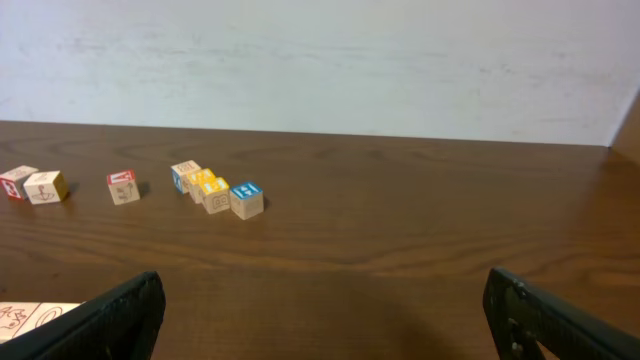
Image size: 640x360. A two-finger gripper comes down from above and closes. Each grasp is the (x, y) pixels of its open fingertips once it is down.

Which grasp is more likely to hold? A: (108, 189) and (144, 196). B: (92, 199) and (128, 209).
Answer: A

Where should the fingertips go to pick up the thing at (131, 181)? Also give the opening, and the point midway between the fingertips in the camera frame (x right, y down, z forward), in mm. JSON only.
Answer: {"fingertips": [[99, 199], [151, 188]], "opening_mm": 59, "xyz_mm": [-241, 19, 407]}

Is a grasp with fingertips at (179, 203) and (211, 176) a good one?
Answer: Yes

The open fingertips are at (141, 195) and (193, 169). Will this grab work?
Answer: No

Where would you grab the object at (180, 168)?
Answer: [[185, 216], [232, 184]]

